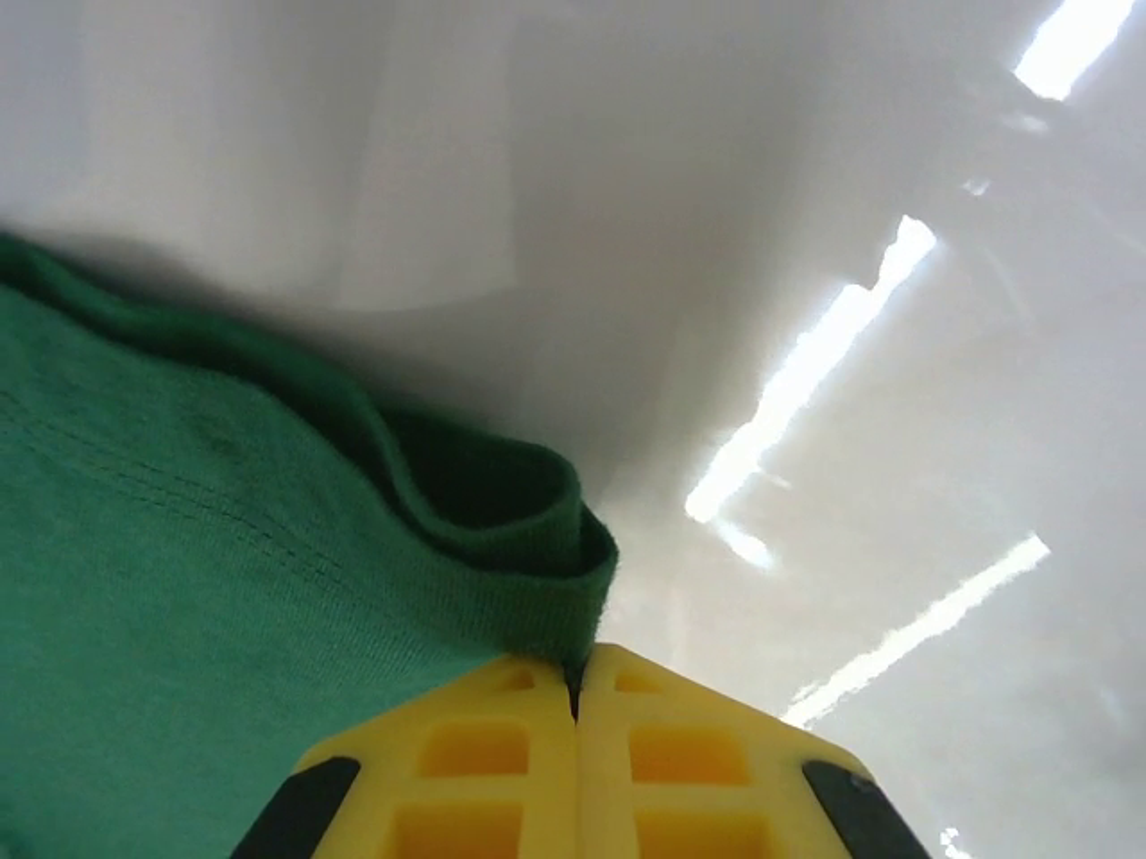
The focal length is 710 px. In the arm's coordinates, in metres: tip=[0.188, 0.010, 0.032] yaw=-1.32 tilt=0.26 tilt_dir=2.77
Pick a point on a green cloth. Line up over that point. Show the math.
Green cloth: at (256, 553)
Going straight down, the gripper lands at: (600, 559)
Gap right in the picture ~ -0.047 m
Gap up in the picture ~ 0.009 m
Picture right, in the arm's axes = (cos(yaw), sin(yaw)) = (cos(-1.32), sin(-1.32)) = (0.248, -0.969)
Picture up, in the arm's axes = (-sin(yaw), cos(yaw)) = (0.969, 0.248)
Move = gap right * picture right + gap up * picture up = -0.047 * (0.248, -0.969) + 0.009 * (0.969, 0.248) = (-0.003, 0.048) m
New position = tip + move = (0.188, 0.010) + (-0.003, 0.048) = (0.185, 0.058) m
Length of the move = sqrt((-0.003)**2 + 0.048**2) = 0.048 m
Lined up before moving (within 0.02 m)? 0.048 >= 0.02, so no
